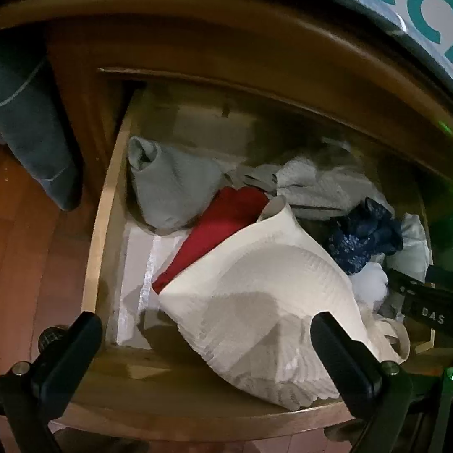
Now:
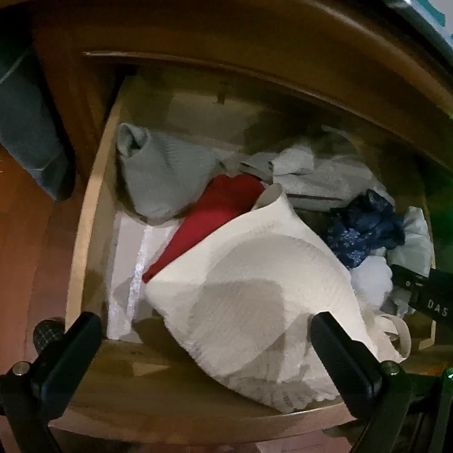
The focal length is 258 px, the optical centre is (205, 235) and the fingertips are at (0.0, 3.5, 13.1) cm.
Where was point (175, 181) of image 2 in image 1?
[183, 193]
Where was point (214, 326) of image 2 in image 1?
[224, 330]
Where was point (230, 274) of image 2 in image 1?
[238, 282]
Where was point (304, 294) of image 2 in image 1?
[307, 300]
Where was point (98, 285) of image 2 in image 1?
[108, 293]
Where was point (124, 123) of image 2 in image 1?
[134, 137]
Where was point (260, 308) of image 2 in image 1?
[266, 313]
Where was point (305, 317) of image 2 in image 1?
[307, 322]
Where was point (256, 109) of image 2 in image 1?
[259, 122]
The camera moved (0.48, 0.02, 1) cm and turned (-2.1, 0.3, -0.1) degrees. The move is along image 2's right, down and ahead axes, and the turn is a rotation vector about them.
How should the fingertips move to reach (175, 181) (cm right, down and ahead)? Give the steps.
In image 1: (183, 193)
Lens distortion: small
Corrected for the turn = (183, 193) rotated by (2.1, -0.3, 0.1) degrees = (182, 183)
Parallax in x = 182 − 175 = 7 px, too small to triangulate
Depth by eye ≈ 20.3 cm
Right of the camera = (x − centre x) × depth ÷ focal length = (175 − 205) × 20.3 ÷ 258 = -2.4 cm
Down from the camera = (y − centre y) × depth ÷ focal length = (181 − 235) × 20.3 ÷ 258 = -4.2 cm
From the fingertips = (right, down, depth) − fingertips = (-2.4, -4.2, 20.3) − (0.0, 3.5, 13.1) = (-2.4, -7.7, 7.2) cm
Between the fingers? no
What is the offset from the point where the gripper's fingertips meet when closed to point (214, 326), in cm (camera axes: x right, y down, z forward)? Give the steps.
In image 1: (224, 330)
Lens distortion: small
Corrected for the turn = (224, 330) rotated by (2.1, -0.3, 0.1) degrees = (222, 319)
Parallax in x = 222 − 214 = 8 px, too small to triangulate
Depth by eye ≈ 12.4 cm
Right of the camera ≈ 0.5 cm
Down from the camera ≈ 4.6 cm
From the fingertips = (right, down, depth) − fingertips = (0.5, 4.6, 12.4) − (0.0, 3.5, 13.1) = (0.5, 1.1, -0.7) cm
Between the fingers? yes
